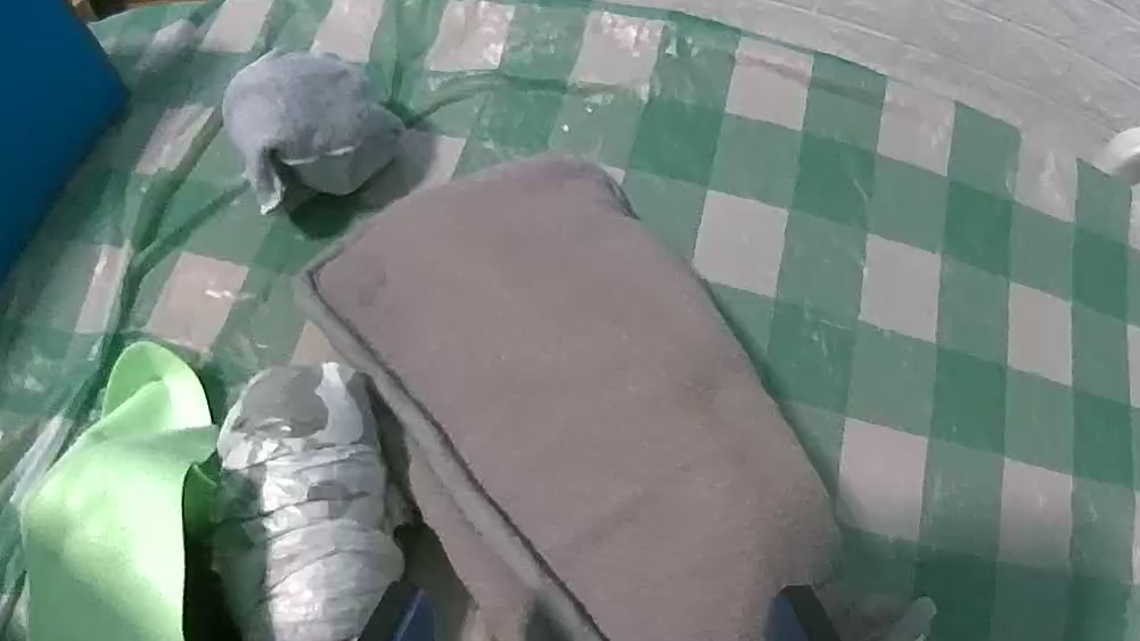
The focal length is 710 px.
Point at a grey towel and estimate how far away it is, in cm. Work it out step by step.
Pixel: (573, 417)
Endpoints: (463, 585), (780, 409)
Size in pixels = sqrt((780 - 463)^2 + (585 - 409)^2) = 363 px
Actual size ≈ 9.0 cm
Depth = focal length * actual size / size in pixels = 710 * 9.0 / 363 = 17.6 cm
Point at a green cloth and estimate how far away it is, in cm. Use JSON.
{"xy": [112, 553], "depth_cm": 13.1}
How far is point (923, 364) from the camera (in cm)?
22.0
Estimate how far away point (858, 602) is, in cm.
19.4
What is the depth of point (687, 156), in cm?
23.8
